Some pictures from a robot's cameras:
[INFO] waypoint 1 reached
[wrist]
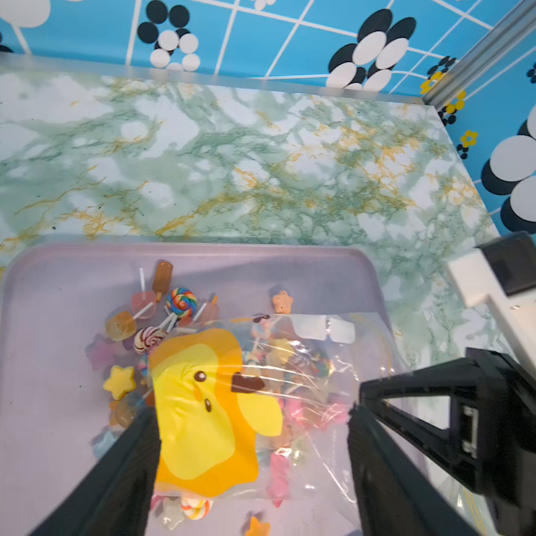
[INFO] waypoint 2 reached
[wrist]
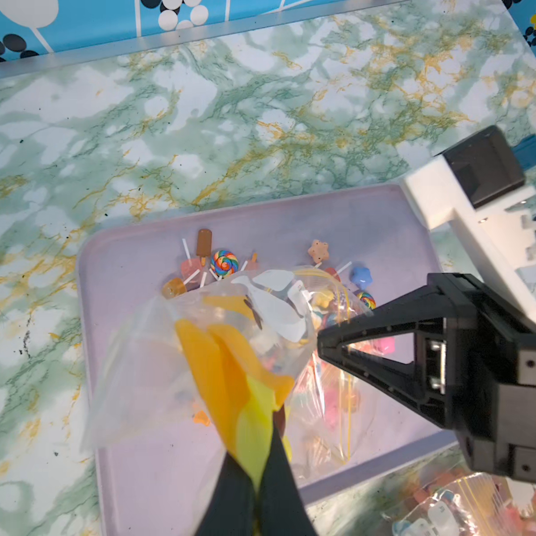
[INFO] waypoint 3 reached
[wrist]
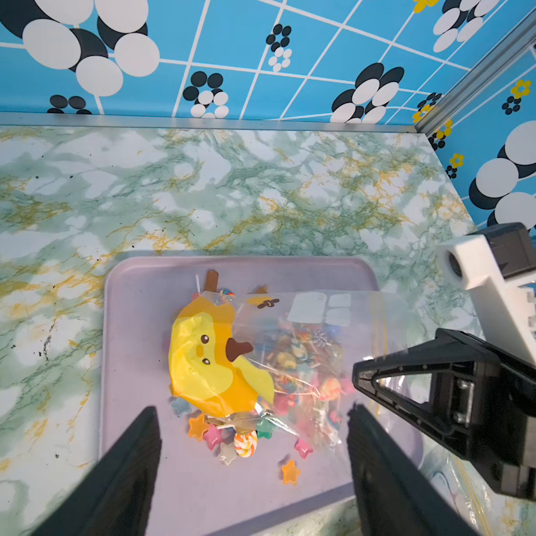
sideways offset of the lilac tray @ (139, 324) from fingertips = 12.1 cm to the left
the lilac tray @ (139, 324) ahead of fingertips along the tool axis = 20.1 cm
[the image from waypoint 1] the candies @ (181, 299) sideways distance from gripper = 6.4 cm to the left
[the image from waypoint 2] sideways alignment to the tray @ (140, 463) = 9.6 cm to the left
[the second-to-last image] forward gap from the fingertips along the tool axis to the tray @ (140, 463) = 9.4 cm
